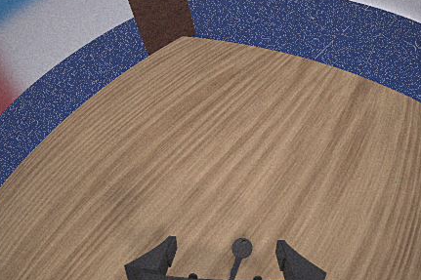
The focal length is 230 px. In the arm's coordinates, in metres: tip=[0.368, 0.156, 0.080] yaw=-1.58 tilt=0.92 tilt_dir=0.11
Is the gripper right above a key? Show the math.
Key: pixel (240, 254)
Where the gripper would land if lowered vertically: (234, 261)
Offset right in the picture ~ 0.005 m
Offset up in the picture ~ 0.007 m
Picture right, in the arm's axes = (cos(yaw), sin(yaw)) = (cos(-1.58), sin(-1.58)) = (-0.009, -1.000)
Picture up, in the arm's axes = (-sin(yaw), cos(yaw)) = (1.000, -0.009)
Move = offset right * picture right + offset up * picture up = 0.005 * (-0.009, -1.000) + 0.007 * (1.000, -0.009) = (0.007, -0.005) m
Goal = tip + move = (0.368, 0.156) + (0.007, -0.005) = (0.375, 0.151) m
Length of the move = sqrt(0.007**2 + (-0.005)**2) = 0.009 m
Lined up (within 0.02 m)? 0.009 < 0.02, so yes
